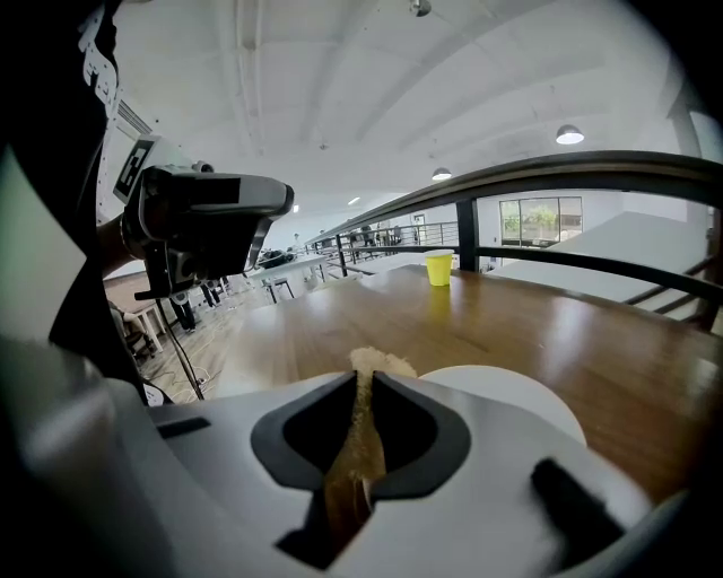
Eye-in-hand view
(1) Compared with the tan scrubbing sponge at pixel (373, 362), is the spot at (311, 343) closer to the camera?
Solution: No
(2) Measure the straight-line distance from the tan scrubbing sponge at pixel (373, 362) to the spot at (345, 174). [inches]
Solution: About 200.5 in, straight-line.
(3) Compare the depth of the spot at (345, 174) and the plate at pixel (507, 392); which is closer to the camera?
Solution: The plate at pixel (507, 392) is closer to the camera.
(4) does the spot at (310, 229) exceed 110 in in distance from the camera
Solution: Yes
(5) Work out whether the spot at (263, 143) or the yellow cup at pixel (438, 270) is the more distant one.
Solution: The spot at (263, 143) is more distant.
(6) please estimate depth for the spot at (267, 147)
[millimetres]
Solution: Looks like 2854 mm.
